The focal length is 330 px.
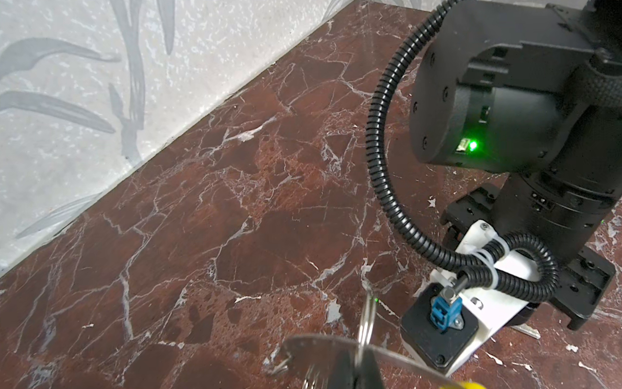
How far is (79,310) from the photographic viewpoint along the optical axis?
39.5cm

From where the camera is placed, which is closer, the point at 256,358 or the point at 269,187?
the point at 256,358

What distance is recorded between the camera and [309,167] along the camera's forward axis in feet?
1.447

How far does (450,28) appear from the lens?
13.7 centimetres

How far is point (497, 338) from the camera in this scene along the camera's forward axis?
0.869 ft

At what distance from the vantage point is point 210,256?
0.393 m

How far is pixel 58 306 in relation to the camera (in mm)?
405

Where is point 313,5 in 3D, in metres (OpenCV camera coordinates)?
(0.010, -0.382, 0.698)

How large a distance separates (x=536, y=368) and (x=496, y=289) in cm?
15.2

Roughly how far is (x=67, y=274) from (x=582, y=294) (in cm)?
51.1

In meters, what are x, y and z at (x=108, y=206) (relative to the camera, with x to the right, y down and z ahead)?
(-0.267, 0.014, 0.485)

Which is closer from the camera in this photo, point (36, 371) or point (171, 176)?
point (36, 371)

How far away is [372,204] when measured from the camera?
0.378m

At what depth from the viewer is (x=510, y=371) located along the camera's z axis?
24.9 centimetres

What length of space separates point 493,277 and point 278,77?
51.9 cm

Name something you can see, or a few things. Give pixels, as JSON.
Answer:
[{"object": "keyring", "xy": [417, 369]}]

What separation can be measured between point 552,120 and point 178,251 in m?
0.389

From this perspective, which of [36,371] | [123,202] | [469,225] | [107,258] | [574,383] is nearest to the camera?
[469,225]
